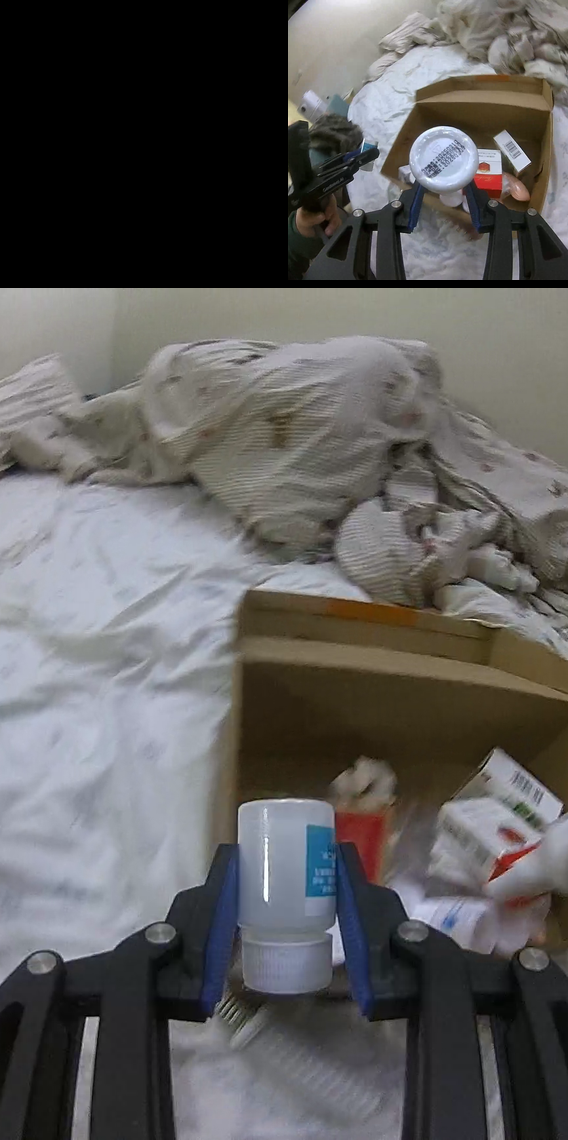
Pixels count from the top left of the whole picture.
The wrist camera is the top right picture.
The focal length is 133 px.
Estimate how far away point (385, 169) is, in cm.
25.7
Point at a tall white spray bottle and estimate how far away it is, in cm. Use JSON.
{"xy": [444, 158], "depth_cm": 8.9}
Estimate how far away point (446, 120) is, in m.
0.313
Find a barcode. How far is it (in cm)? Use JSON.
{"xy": [512, 151], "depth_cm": 19.8}
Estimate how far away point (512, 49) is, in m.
0.290
